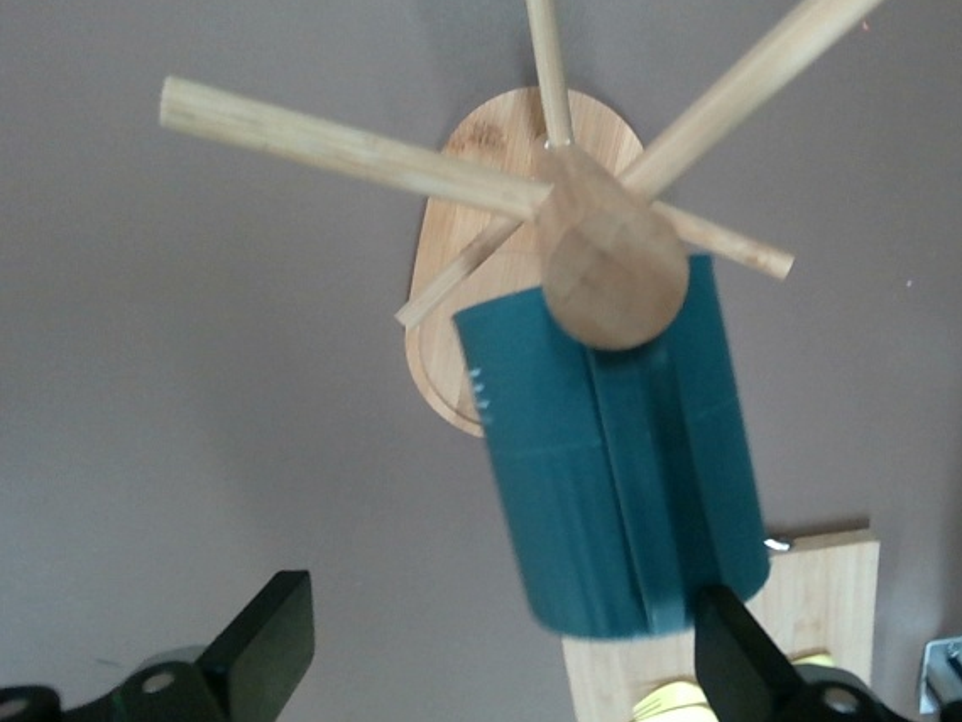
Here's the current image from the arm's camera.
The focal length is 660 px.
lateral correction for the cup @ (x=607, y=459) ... 2.4 centimetres to the right
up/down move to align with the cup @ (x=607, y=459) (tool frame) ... 4.3 centimetres up
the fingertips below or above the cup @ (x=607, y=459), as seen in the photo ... below
